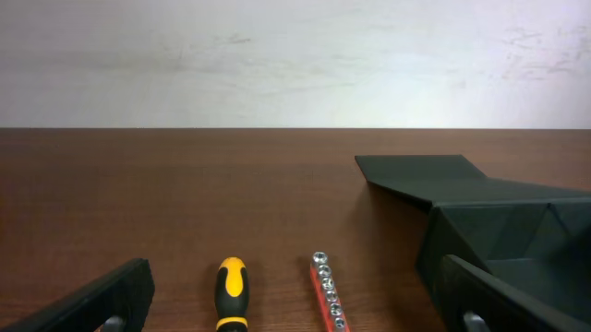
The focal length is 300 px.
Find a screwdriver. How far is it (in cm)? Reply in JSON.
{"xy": [231, 299], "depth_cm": 24.3}
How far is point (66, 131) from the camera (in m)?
0.563
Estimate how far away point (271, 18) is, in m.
0.517
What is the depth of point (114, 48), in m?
0.513
